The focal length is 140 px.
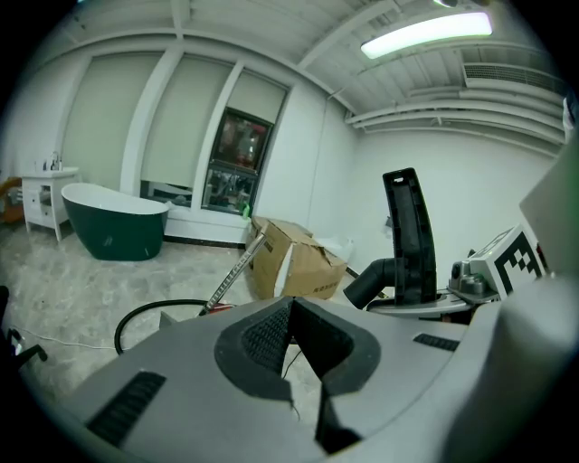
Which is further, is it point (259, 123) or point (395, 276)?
point (259, 123)

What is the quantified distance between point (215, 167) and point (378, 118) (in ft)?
8.432

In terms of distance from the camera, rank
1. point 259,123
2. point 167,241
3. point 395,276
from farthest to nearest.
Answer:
point 259,123
point 167,241
point 395,276

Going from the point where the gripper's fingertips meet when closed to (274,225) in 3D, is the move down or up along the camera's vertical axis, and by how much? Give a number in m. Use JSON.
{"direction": "up", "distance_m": 0.080}

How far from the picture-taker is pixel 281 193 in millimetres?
1888

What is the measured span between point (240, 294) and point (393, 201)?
1303mm

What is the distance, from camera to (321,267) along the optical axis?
1089 millimetres

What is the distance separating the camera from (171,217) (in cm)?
135.6

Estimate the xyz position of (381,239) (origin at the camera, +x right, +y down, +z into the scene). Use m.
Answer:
(1.284, 0.151, 1.761)

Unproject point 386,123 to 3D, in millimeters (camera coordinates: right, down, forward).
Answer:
(1608, -1791, 1694)

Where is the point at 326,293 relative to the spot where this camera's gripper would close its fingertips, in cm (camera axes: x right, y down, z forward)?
(34.1, 60.9, 118.7)

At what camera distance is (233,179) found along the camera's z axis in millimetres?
1812

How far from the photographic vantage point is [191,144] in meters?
1.278

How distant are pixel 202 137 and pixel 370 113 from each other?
240.7 centimetres

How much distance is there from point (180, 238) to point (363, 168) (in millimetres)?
2976

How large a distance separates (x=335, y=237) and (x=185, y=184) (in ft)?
7.343

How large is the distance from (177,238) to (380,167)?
10.157 ft

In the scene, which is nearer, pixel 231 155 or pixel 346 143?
pixel 231 155

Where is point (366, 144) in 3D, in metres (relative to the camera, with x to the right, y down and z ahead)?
(1.341, -1.517, 2.043)

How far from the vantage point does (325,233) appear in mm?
2459

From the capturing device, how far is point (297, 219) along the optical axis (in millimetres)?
2139

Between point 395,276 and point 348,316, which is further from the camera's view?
point 395,276

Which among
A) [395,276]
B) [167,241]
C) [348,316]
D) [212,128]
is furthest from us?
[167,241]

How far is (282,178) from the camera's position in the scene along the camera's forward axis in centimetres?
181.9

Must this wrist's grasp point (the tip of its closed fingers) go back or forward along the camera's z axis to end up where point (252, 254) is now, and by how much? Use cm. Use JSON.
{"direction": "forward", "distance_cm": 31.4}

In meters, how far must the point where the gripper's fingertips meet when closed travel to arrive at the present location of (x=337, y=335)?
0.054

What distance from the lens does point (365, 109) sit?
68.45 inches
